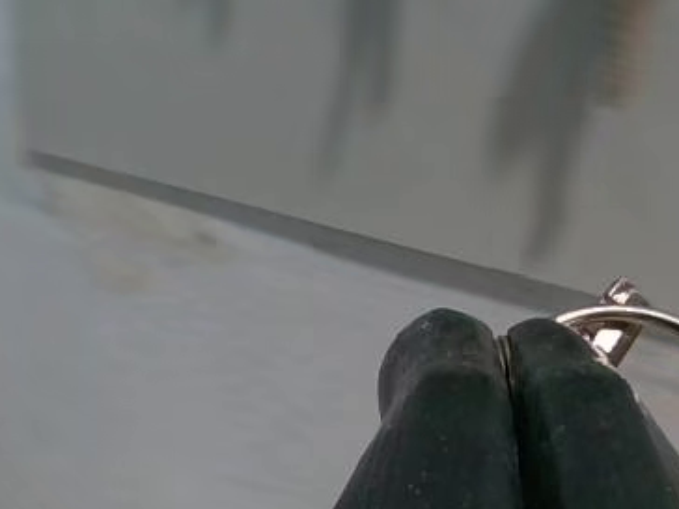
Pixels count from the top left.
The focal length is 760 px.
(1) whether the point at <202, 442> is farther from the viewer than the point at <176, 64>
A: No
B: Yes
Solution: B: Yes
(2) Would the point at <676, 86> be more than 10 in from the camera in this shot?
A: No
B: Yes
Solution: A: No
(3) From the camera's point of view, which is nearer: the point at <476, 2> or the point at <152, 28>?
A: the point at <152, 28>
B: the point at <476, 2>
Solution: B: the point at <476, 2>
(4) Which of these is closer to the viewer: the point at <36, 64> or the point at <582, 209>?
A: the point at <582, 209>
B: the point at <36, 64>
Solution: A: the point at <582, 209>
(5) Could you tell me how far apart the point at <476, 2> and the point at <176, 64> really are?
A: 4 in
B: 6 in
C: 9 in
D: 3 in
Solution: A: 4 in
